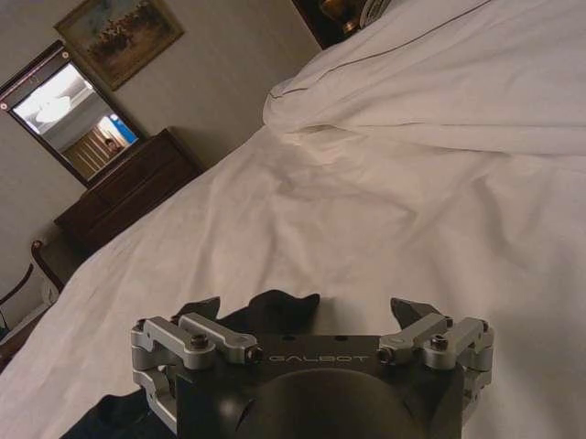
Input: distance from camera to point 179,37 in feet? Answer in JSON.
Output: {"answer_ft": 9.8}
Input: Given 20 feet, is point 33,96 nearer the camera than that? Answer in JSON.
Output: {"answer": true}
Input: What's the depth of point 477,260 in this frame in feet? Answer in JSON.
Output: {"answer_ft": 0.8}
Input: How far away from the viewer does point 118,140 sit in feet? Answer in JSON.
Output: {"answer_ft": 10.1}
